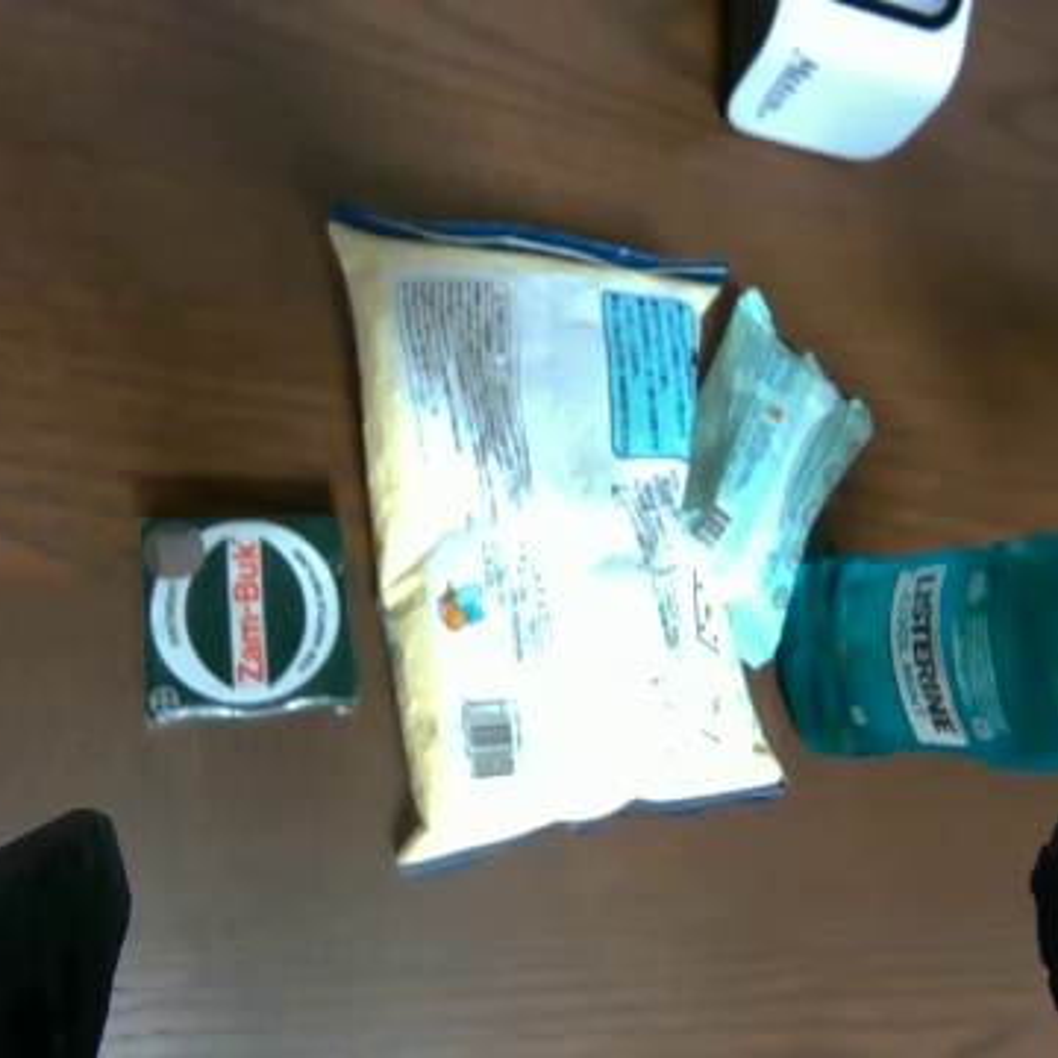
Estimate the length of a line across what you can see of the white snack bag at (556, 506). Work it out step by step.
Actual size ≈ 18.9 cm
Edge pixels: (527, 240), (590, 818)
Apparent size = √((590 − 527)² + (818 − 240)²) = 581 px
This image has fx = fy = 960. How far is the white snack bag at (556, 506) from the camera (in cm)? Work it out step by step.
Depth = focal length × actual size / apparent size = 960 × 18.9 / 581 = 31.2 cm
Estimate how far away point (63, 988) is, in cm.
8.3
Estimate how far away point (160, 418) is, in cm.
31.5
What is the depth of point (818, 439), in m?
0.369
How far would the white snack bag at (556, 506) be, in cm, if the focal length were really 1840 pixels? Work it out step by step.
Depth = focal length × actual size / apparent size = 1840 × 18.9 / 581 = 59.9 cm
